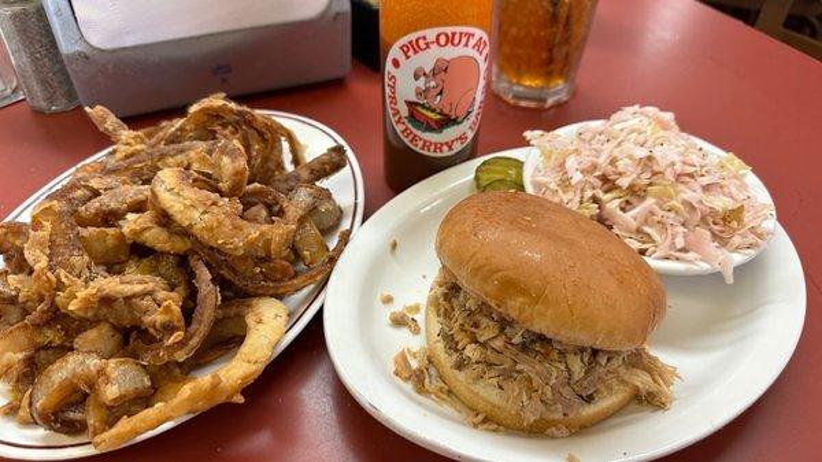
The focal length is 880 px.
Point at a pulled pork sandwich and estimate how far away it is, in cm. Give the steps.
Location: (543, 315)
Endpoints: (441, 225), (666, 406)
Size in pixels = sqrt((666 - 441)^2 + (406 - 225)^2) = 289 px
Real size ≈ 11.8 cm
Depth = focal length * real size / size in pixels = 880 * 11.8 / 289 = 35.9 cm
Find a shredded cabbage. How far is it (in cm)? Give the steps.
Location: (654, 188)
Endpoints: (525, 136), (766, 232)
Size in pixels = sqrt((766 - 525)^2 + (232 - 136)^2) = 259 px
Real size ≈ 13.0 cm
Depth = focal length * real size / size in pixels = 880 * 13.0 / 259 = 44.2 cm
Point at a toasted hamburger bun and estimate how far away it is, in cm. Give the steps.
Location: (551, 269)
Endpoints: (444, 220), (658, 321)
Size in pixels = sqrt((658 - 444)^2 + (321 - 220)^2) = 237 px
Real size ≈ 9.6 cm
Depth = focal length * real size / size in pixels = 880 * 9.6 / 237 = 35.6 cm
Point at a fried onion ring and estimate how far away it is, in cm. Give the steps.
Location: (215, 381)
Endpoints: (99, 448), (287, 315)
Size in pixels = sqrt((287 - 99)^2 + (448 - 315)^2) = 230 px
Real size ≈ 9.0 cm
Depth = focal length * real size / size in pixels = 880 * 9.0 / 230 = 34.4 cm
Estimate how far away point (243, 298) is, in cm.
38.8
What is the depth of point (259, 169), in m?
0.44
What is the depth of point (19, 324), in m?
0.35
